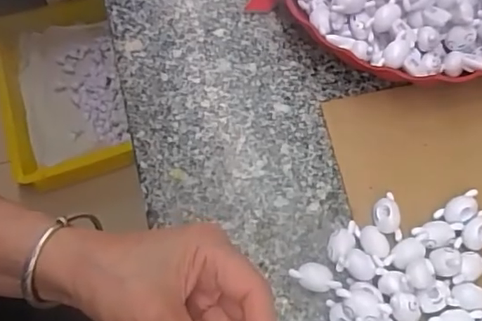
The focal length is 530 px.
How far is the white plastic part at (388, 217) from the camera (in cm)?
36.7
